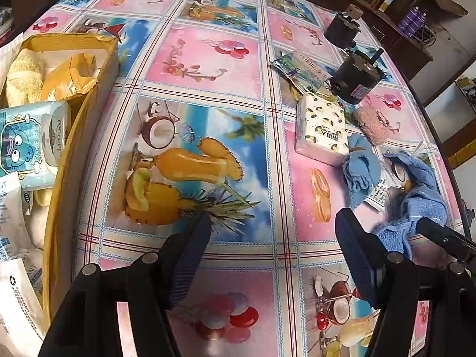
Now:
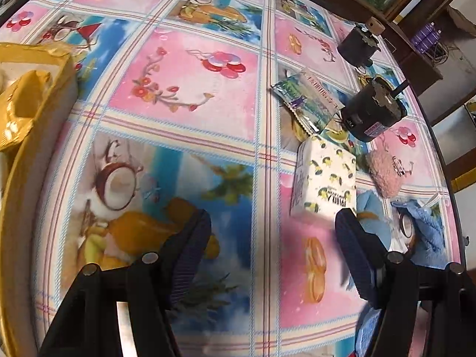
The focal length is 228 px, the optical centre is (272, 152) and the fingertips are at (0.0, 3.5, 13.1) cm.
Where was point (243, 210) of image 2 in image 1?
[258, 145]
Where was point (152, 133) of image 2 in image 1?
[184, 96]
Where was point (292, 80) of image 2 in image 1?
[286, 57]
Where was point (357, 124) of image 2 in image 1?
[343, 87]
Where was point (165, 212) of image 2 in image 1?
[198, 148]
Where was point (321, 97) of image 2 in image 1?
[312, 69]
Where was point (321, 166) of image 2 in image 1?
[315, 112]
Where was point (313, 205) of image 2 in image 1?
[312, 137]
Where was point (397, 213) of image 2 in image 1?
[389, 160]
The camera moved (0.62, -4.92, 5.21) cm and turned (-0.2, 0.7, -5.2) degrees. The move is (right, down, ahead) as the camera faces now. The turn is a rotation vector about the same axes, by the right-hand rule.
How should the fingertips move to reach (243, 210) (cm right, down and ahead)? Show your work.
In image 1: (258, 145)
Lens distortion: small
Corrected for the turn = (258, 145) rotated by (0.2, -0.7, 5.2) degrees = (256, 143)
Parallax in y = 143 - 210 = -67 px
Pixels from centre = 143 - 152 = -9 px
Depth = (focal length · move down - pixels from centre · move ahead) / parallax = (228 · (-4.92) - (-9) · 5.21) / (-67) = (-1121.76 - (-46.89)) / (-67) = -1074.87 / (-67) = 16.0 cm
Right of the camera = (x - centre x) · depth / focal length = (243 - 272) · 16.0 / 228 = -2.0 cm
Down from the camera = (y - centre y) · depth / focal length = (210 - 152) · 16.0 / 228 = 4.1 cm
From the fingertips = (right, down, depth) - fingertips = (-2.0, 4.1, 16.0) - (0.0, 3.5, 13.1) = (-2.0, 0.6, 2.9) cm
Between the fingers? no
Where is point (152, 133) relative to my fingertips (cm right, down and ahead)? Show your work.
In image 1: (184, 96)
Lens distortion: too large to triangulate
Depth by eye ≈ 15.3 cm
Right of the camera ≈ -8.9 cm
Down from the camera ≈ -1.4 cm
From the fingertips = (right, down, depth) - fingertips = (-8.9, -1.4, 15.3) - (0.0, 3.5, 13.1) = (-8.9, -4.9, 2.2) cm
Between the fingers? no
